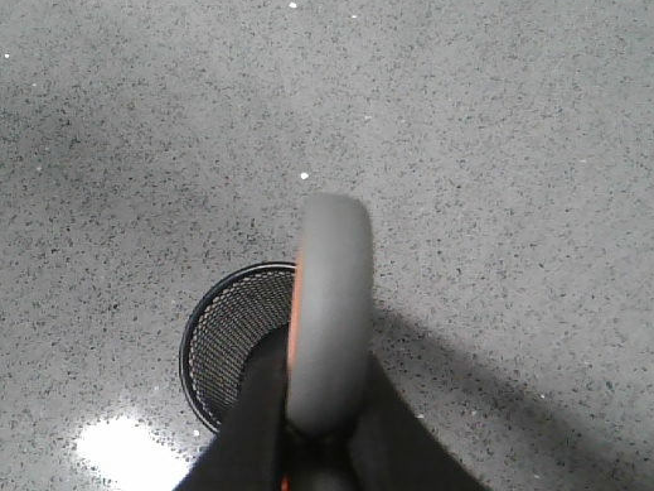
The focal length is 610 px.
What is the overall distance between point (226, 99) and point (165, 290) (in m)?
0.159

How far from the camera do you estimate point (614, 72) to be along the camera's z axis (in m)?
0.441

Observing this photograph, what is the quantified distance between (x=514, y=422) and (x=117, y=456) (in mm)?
234

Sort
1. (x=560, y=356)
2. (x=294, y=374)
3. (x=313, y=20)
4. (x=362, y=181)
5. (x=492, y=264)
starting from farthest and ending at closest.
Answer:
1. (x=313, y=20)
2. (x=362, y=181)
3. (x=492, y=264)
4. (x=560, y=356)
5. (x=294, y=374)

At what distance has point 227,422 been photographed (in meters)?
0.090

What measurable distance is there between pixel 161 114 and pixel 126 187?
67mm

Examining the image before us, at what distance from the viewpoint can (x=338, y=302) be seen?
0.079m

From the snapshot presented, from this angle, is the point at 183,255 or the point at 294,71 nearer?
the point at 183,255

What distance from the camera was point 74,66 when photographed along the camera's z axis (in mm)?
508

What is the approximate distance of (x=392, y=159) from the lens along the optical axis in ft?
1.425

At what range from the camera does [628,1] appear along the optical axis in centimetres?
46.5

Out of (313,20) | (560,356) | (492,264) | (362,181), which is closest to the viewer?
(560,356)

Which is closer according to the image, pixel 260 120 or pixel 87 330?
pixel 87 330

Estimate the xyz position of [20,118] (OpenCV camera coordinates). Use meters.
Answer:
(-0.244, -0.102, 0.491)

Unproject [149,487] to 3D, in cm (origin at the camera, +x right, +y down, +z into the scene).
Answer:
(-10.4, 14.1, 36.3)

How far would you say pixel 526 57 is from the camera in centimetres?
45.6

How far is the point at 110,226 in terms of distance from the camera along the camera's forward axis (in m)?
0.439

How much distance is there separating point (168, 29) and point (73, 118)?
0.353 feet

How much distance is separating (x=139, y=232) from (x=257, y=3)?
0.220 metres

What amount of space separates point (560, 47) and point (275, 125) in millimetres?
216

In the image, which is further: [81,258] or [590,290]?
[81,258]

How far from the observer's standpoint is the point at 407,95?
17.92 inches

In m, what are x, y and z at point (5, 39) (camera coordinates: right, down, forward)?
(-0.277, -0.177, 0.531)
